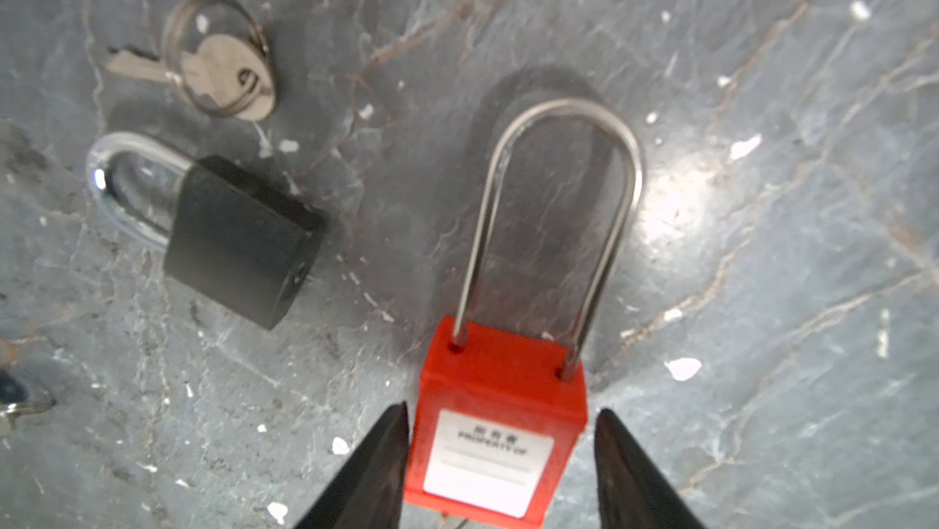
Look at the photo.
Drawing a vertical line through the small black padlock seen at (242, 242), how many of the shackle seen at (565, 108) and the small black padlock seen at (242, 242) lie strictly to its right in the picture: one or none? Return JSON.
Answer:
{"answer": "one"}
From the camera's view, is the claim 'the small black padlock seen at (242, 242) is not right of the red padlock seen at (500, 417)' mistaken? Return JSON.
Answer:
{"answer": "no"}
